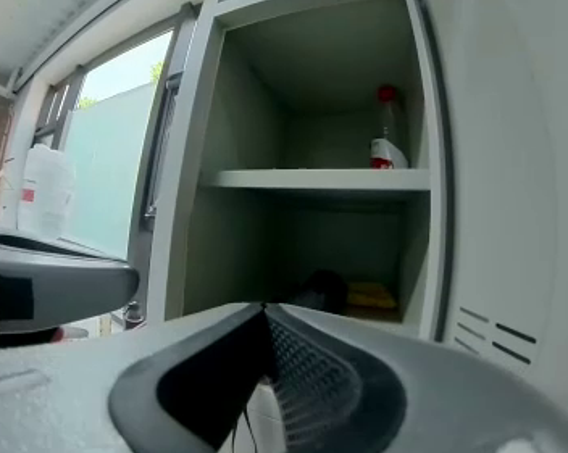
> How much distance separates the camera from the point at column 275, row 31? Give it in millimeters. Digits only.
286
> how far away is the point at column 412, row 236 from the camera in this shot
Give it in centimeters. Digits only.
36.5
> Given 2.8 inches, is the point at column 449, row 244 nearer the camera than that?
nope
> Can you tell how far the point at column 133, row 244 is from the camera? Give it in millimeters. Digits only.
1196
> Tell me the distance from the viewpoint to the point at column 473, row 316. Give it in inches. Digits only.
5.3
